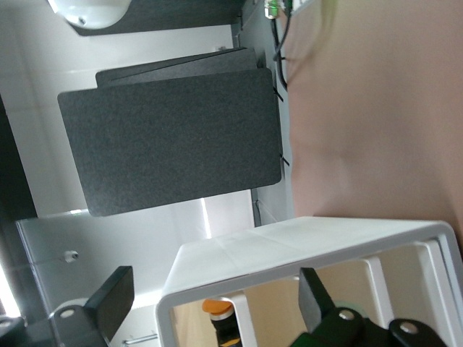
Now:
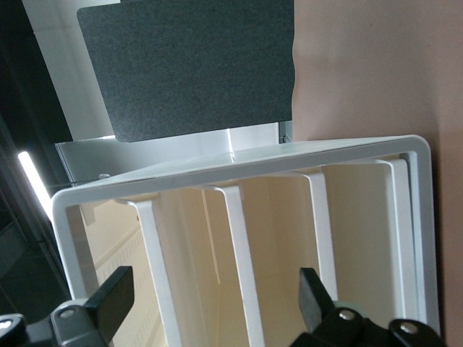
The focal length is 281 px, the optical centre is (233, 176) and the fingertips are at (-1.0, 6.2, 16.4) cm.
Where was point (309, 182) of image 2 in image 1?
[368, 265]
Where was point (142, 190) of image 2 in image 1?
[240, 286]
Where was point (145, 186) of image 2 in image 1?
[243, 282]
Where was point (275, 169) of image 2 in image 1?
[346, 258]
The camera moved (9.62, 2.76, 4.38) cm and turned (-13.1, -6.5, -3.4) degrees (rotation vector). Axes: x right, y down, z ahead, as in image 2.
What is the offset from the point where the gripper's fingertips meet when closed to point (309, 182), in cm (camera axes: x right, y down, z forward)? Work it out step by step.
Same point in image 1: (368, 265)
Lens distortion: small
Corrected for the turn = (368, 265) rotated by (13.1, 6.5, 3.4) degrees = (398, 210)
Parallax in x = 398 - 309 = 89 px
Pixels from centre = 398 - 233 = 165 px
Depth = (focal length · move right - pixels from centre · move ahead) / parallax = (281 · 9.62 - 165 · 4.38) / 89 = (2703.22 - 722.7) / 89 = 1980.52 / 89 = 22.3 cm
Right of the camera = (x - centre x) · depth / focal length = (309 - 233) · 22.3 / 281 = 6.0 cm
Down from the camera = (y - centre y) · depth / focal length = (182 - 176) · 22.3 / 281 = 0.5 cm
From the fingertips = (right, down, depth) - fingertips = (6.0, 0.5, 22.3) - (-1.0, 6.2, 16.4) = (7.0, -5.7, 5.9) cm
Would the fingertips close on that exact spot? no
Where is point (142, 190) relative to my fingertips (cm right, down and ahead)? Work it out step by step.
Same point in image 1: (240, 286)
Lens distortion: small
Corrected for the turn = (240, 286) rotated by (13.1, 6.5, 3.4) degrees = (266, 219)
Parallax in x = 266 - 142 = 124 px
Pixels from centre = 266 - 233 = 33 px
Depth = (focal length · move right - pixels from centre · move ahead) / parallax = (281 · 9.62 - 33 · 4.38) / 124 = (2703.22 - 144.54) / 124 = 2558.68 / 124 = 20.6 cm
Right of the camera = (x - centre x) · depth / focal length = (142 - 233) · 20.6 / 281 = -6.7 cm
Down from the camera = (y - centre y) · depth / focal length = (190 - 176) · 20.6 / 281 = 1.0 cm
From the fingertips = (right, down, depth) - fingertips = (-6.7, 1.0, 20.6) - (-1.0, 6.2, 16.4) = (-5.7, -5.2, 4.2) cm
Would the fingertips close on that exact spot? no
